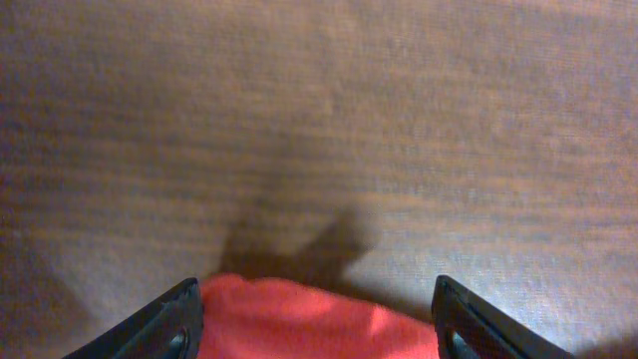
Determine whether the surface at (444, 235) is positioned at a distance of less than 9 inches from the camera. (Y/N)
Y
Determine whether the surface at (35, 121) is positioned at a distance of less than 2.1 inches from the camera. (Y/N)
N
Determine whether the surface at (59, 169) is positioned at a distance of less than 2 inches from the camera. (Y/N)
N
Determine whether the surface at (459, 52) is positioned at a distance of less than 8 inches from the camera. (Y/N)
Y
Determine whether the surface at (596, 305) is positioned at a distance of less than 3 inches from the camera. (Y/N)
N
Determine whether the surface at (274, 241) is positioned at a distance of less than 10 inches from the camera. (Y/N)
Y
